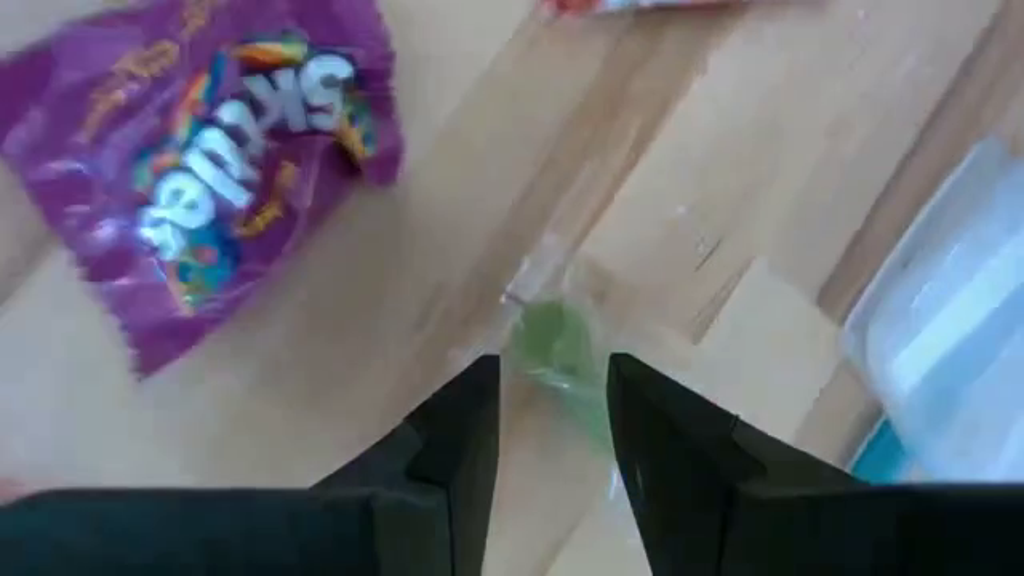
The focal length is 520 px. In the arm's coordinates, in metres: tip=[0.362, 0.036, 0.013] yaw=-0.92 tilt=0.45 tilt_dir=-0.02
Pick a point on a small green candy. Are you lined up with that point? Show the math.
Small green candy: at (559, 352)
Going straight down, the gripper lands at: (532, 364)
Error right in the image ~ 0.007 m
Error up in the image ~ 0.002 m
Image right, in the arm's axes = (cos(yaw), sin(yaw)) = (cos(-0.92), sin(-0.92)) = (0.606, -0.796)
Image up, in the arm's axes = (-sin(yaw), cos(yaw)) = (0.796, 0.606)
Move = error right * image right + error up * image up = 0.007 * (0.606, -0.796) + 0.002 * (0.796, 0.606) = (0.006, -0.004) m
New position = tip + move = (0.362, 0.036) + (0.006, -0.004) = (0.368, 0.032) m
Length of the move = sqrt(0.006**2 + (-0.004)**2) = 0.007 m
Lined up (within 0.02 m)? 0.007 < 0.02, so yes
